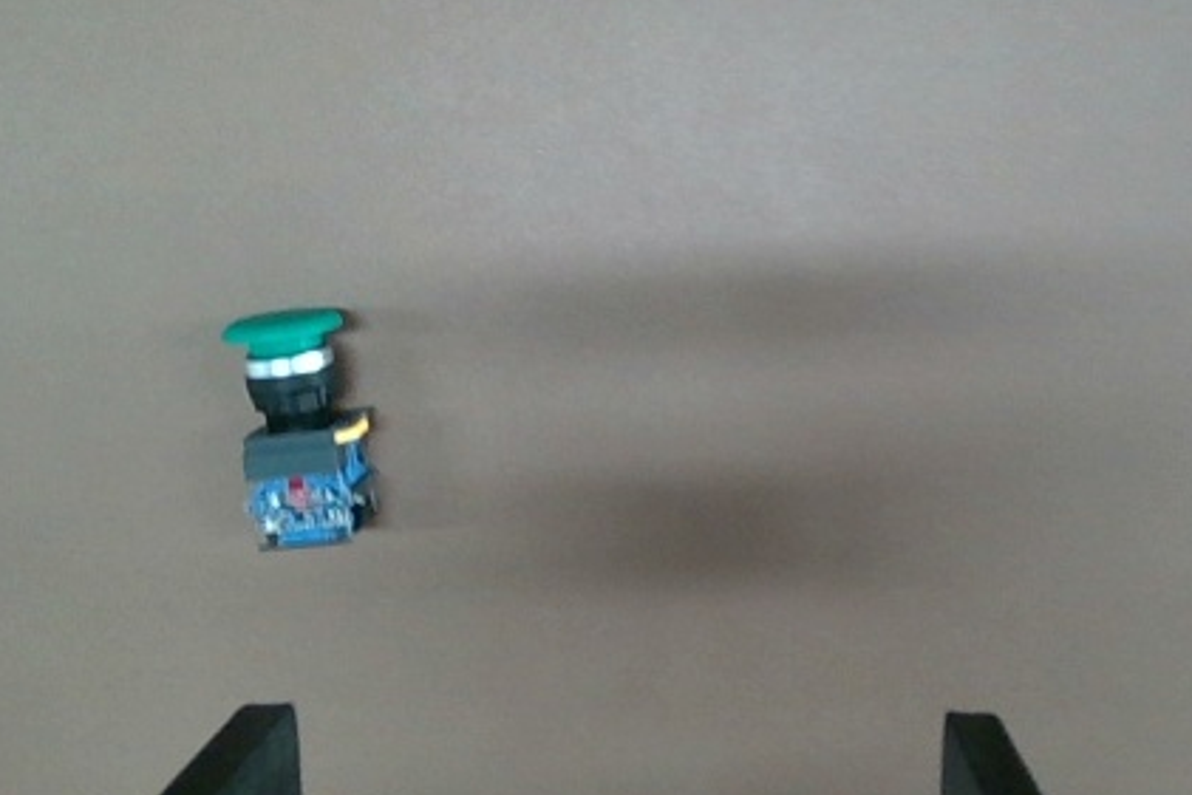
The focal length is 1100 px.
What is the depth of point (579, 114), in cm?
37.4
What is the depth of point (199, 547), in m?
0.40
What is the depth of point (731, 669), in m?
0.40
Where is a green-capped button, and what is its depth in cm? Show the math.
Pixel: (295, 329)
Endpoints: (226, 342), (341, 325)
Size in pixels = √((341 − 226)² + (342 − 325)²) = 116 px
Actual size ≈ 3.7 cm
Distance = focal length × actual size ÷ size in pixels = 1100 × 3.7 ÷ 116 = 35.1 cm
